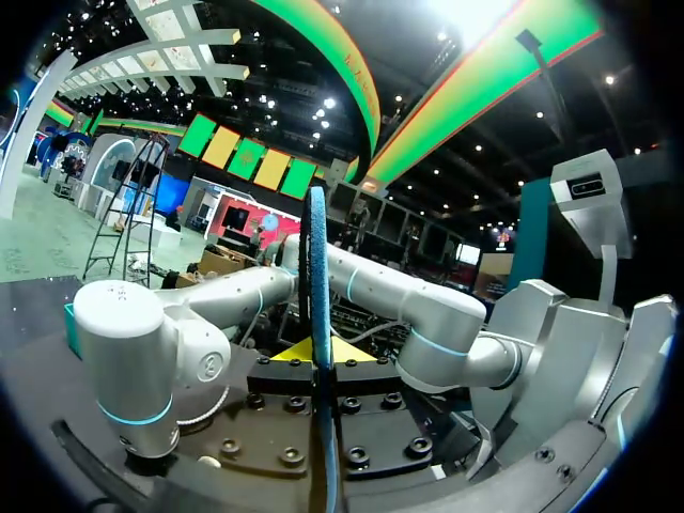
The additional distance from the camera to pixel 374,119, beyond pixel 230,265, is 1.41 m.
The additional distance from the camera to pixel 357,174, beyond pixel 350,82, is 2.86 m.
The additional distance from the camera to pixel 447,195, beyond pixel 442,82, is 4.04 m.
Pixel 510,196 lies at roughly 5.16 m from the camera.
